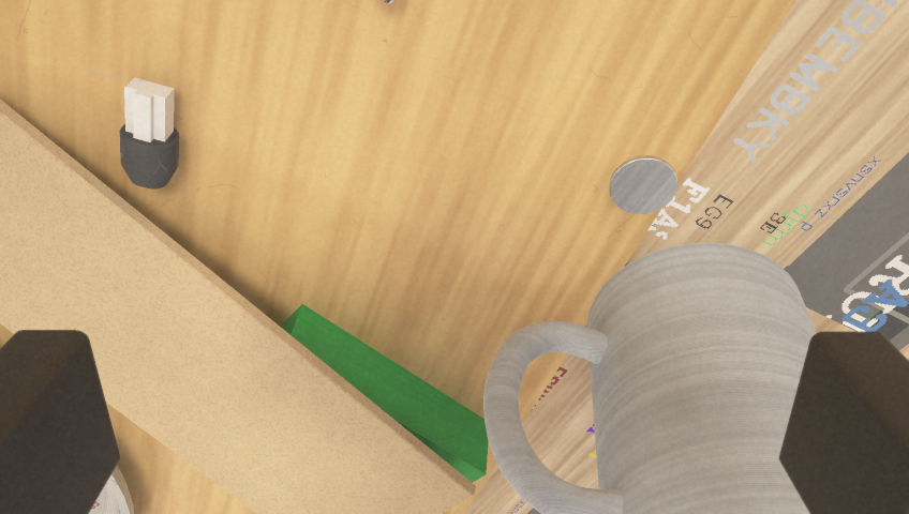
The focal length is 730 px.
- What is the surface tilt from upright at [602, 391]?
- about 0°
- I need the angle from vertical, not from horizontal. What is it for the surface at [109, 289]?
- about 80°
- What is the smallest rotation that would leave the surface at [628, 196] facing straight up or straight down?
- about 0°
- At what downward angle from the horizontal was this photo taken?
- about 51°
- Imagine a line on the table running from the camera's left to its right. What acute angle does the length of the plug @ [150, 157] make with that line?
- about 75°
